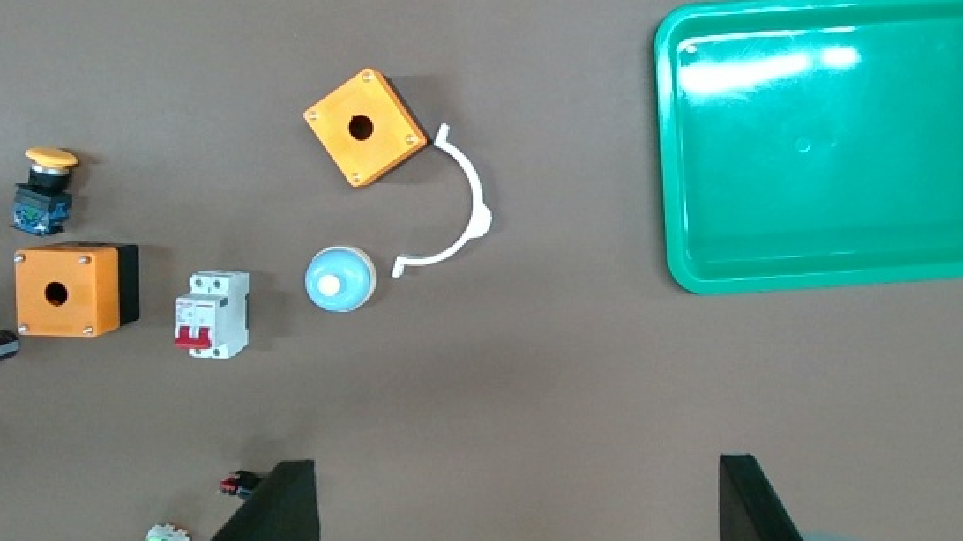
Q1. I'd like the distance from the camera to the green tray at pixel (847, 129).
A1. Approximately 640mm.

Q2. I'm about to grab the orange box at pixel (360, 122). How wide is it?
A2. Approximately 77mm.

Q3. Please tell me the depth of the orange box at pixel (360, 122) as seen from the camera.
A3. Approximately 592mm.

